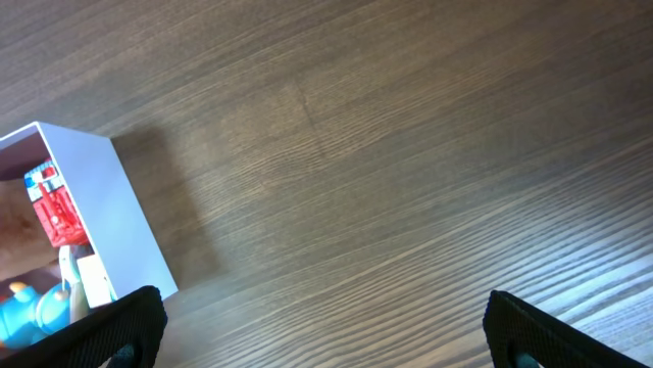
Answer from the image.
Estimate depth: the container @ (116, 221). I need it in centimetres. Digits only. 32
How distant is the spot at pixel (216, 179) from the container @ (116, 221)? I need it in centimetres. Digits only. 10
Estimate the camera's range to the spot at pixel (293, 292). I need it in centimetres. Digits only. 36
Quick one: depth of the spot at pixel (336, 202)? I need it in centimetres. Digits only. 36
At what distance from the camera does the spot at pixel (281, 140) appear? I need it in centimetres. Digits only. 36
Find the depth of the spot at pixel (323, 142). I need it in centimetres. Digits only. 36
